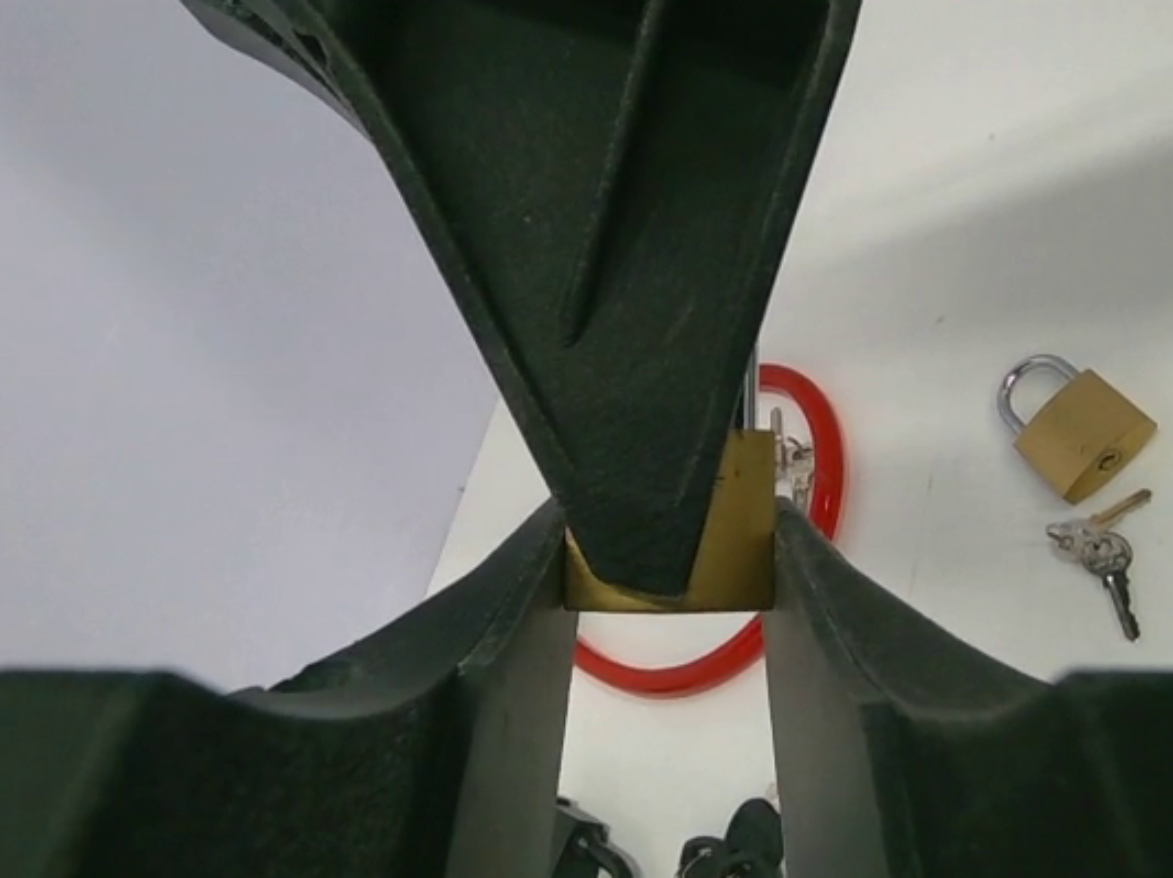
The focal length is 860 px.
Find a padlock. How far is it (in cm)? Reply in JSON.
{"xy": [1090, 430], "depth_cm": 27.6}
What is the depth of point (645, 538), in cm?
11.0
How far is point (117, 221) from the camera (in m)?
0.56
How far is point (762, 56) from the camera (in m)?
0.11
